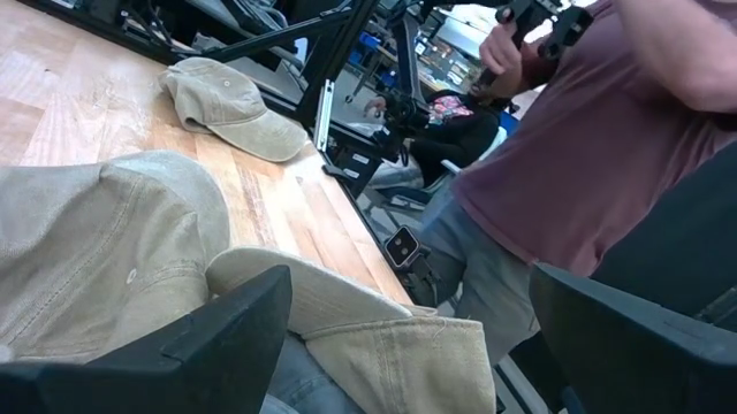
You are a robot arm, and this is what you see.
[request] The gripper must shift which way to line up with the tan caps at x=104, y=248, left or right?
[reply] left
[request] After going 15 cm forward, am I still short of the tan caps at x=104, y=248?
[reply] no
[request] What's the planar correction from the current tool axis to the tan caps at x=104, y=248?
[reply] 16.7 cm left, 4.0 cm down
